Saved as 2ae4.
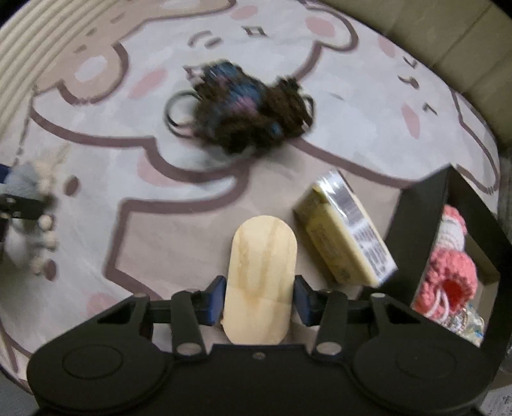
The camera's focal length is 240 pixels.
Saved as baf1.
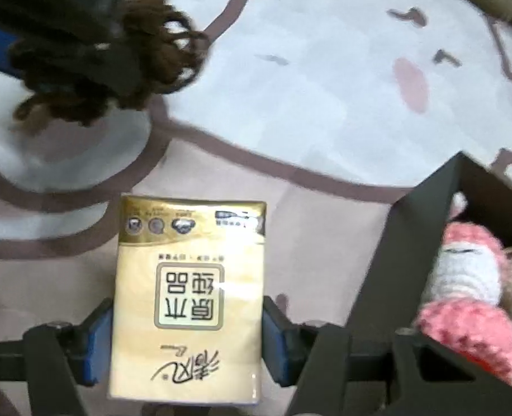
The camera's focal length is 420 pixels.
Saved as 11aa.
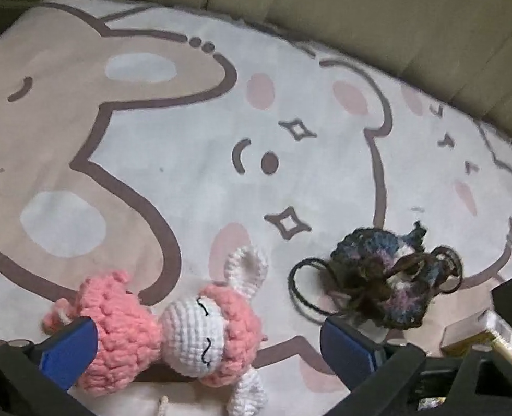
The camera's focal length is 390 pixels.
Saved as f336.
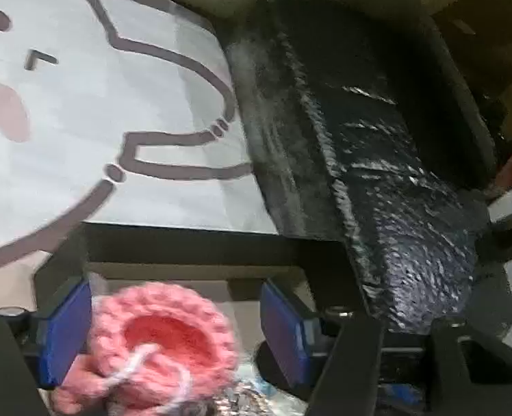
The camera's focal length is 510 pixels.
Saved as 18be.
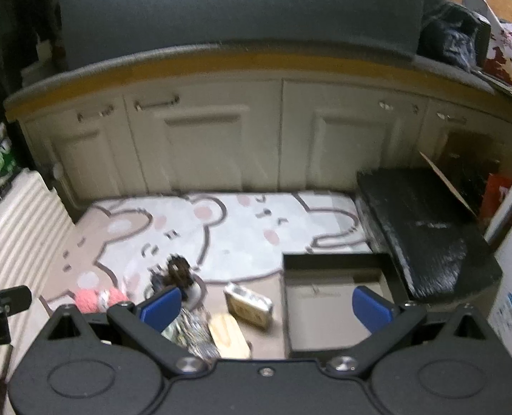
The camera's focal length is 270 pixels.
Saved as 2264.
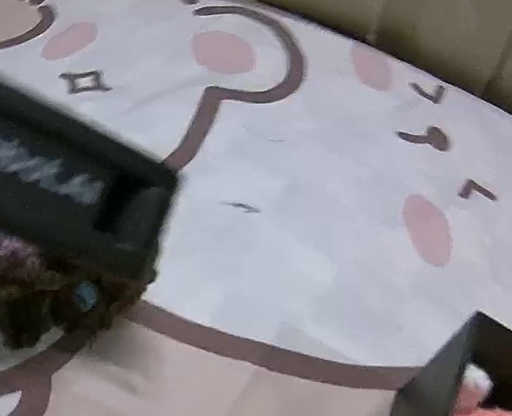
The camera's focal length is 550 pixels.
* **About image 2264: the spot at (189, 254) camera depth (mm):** 257
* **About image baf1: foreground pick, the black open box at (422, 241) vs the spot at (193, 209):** spot at (193, 209)
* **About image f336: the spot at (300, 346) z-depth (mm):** 105
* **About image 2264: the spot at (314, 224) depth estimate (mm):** 287
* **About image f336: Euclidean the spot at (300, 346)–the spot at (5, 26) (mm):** 338
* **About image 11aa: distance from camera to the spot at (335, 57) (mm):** 418
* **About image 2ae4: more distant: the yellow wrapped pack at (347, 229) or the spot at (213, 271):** spot at (213, 271)
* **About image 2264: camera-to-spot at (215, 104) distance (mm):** 339
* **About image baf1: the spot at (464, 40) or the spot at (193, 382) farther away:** spot at (464, 40)
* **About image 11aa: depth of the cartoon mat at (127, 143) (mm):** 275
